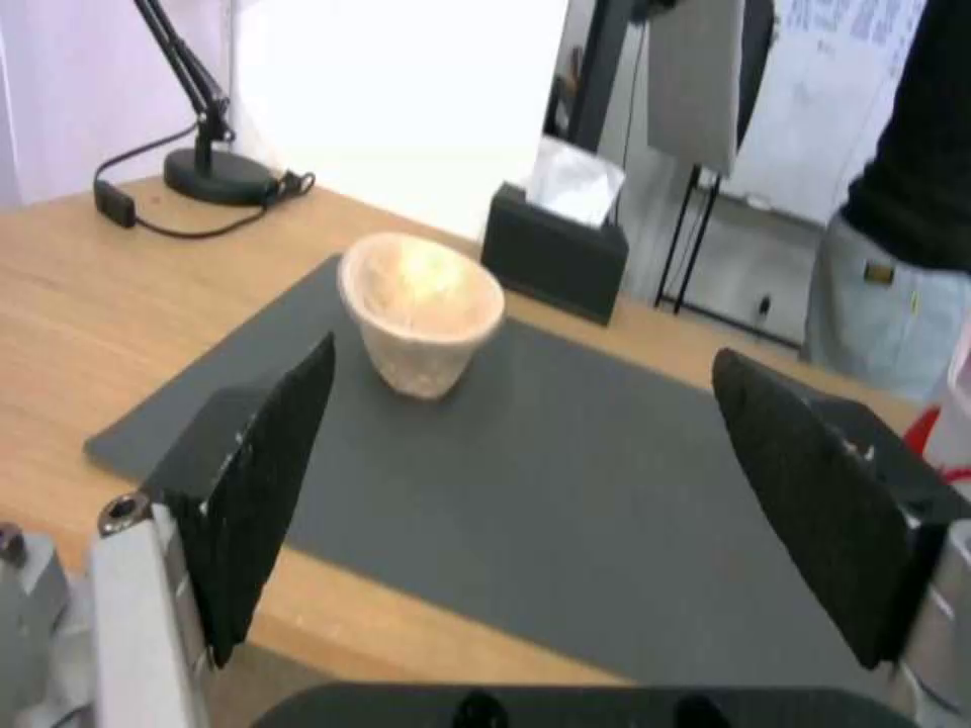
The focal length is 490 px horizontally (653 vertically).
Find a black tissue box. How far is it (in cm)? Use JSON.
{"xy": [551, 259], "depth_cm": 68.3}
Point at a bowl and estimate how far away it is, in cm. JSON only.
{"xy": [423, 304], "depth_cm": 50.9}
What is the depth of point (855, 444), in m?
0.087
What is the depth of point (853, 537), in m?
0.085
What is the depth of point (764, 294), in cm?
276.7
